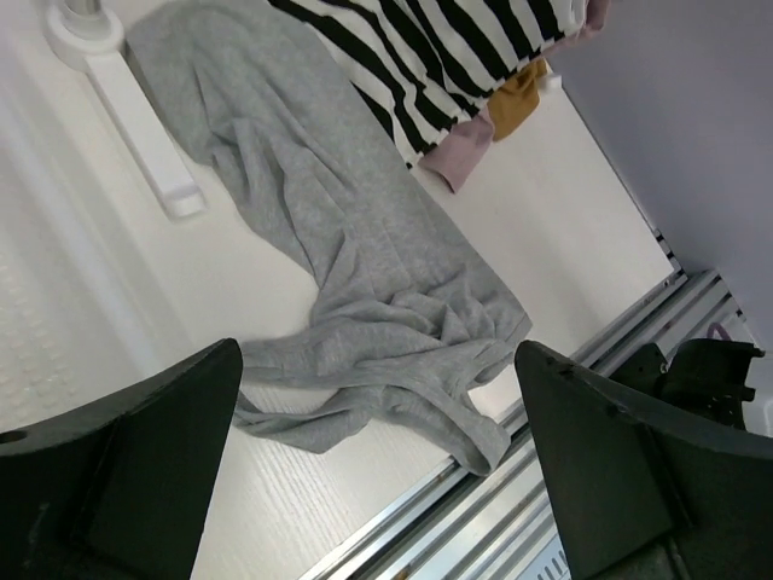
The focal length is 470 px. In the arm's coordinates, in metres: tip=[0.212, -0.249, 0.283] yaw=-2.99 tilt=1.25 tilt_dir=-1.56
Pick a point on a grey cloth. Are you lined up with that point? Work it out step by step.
Grey cloth: at (417, 325)
Going straight down, the gripper lands at: (254, 421)
Offset right in the picture ~ 0.138 m
Offset up in the picture ~ 0.093 m
Picture right, in the arm's axes = (cos(yaw), sin(yaw)) = (cos(-2.99), sin(-2.99)) = (-0.989, -0.151)
Picture up, in the arm's axes = (-sin(yaw), cos(yaw)) = (0.151, -0.989)
Move = offset right * picture right + offset up * picture up = 0.138 * (-0.989, -0.151) + 0.093 * (0.151, -0.989) = (-0.122, -0.113) m
Target = tip + move = (0.212, -0.249) + (-0.122, -0.113) = (0.090, -0.362) m
Distance to move = sqrt((-0.122)**2 + (-0.113)**2) = 0.166 m
Lined up (within 0.02 m)? 0.166 >= 0.02, so no
